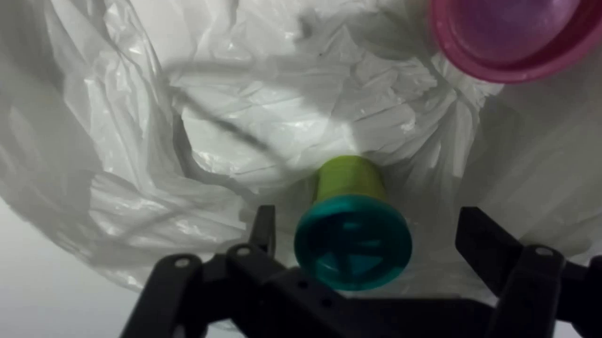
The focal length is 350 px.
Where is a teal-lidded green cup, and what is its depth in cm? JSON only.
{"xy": [353, 234], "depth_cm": 14.5}
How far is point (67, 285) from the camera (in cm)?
26.4
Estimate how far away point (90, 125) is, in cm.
16.2
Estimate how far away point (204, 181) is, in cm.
19.1
